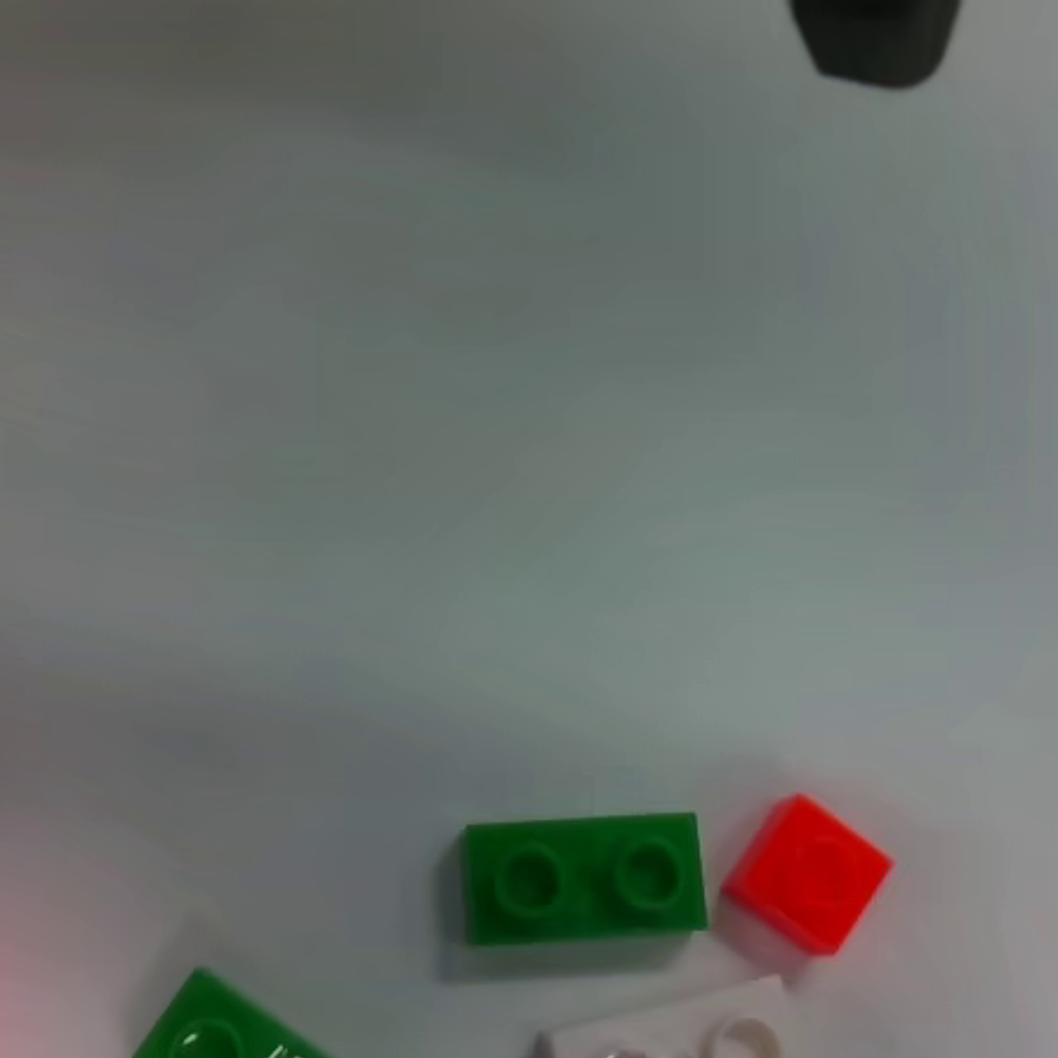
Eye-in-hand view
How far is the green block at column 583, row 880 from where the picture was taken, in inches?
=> 7.4 inches
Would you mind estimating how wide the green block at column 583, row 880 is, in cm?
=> 1.6 centimeters
